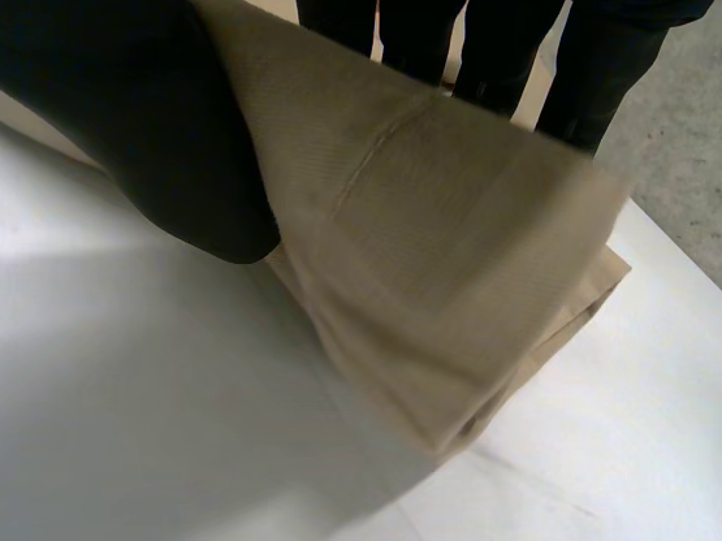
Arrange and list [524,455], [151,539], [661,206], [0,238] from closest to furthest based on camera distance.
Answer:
[151,539], [0,238], [524,455], [661,206]

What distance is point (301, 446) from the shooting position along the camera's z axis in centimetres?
12.9

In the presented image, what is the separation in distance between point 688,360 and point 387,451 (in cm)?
27.4

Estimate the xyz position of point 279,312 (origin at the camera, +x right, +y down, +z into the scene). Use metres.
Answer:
(-0.025, 0.013, 0.157)

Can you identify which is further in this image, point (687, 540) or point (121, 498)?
point (687, 540)

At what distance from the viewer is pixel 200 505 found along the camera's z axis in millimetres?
106

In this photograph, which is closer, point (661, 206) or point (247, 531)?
point (247, 531)

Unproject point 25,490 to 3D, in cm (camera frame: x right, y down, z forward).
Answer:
(-6.3, 4.1, 9.2)

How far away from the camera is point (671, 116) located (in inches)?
21.57

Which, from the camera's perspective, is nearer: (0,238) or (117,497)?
(117,497)

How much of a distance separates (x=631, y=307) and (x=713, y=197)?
0.290 m

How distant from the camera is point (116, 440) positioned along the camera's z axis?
10.7 cm

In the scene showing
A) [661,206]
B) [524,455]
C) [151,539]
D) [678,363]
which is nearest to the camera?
[151,539]

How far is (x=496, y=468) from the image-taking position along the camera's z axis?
0.538 feet

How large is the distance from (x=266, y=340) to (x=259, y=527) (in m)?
0.052

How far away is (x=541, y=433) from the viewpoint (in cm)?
19.0

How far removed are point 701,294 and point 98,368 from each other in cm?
51.6

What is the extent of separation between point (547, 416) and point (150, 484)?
0.150 meters

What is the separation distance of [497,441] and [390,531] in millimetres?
60

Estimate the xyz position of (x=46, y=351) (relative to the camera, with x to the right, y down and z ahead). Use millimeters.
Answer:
(-71, 18, 112)

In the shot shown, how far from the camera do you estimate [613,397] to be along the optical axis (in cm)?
23.9

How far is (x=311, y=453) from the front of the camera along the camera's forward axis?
13.0cm

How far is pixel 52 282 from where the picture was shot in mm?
124
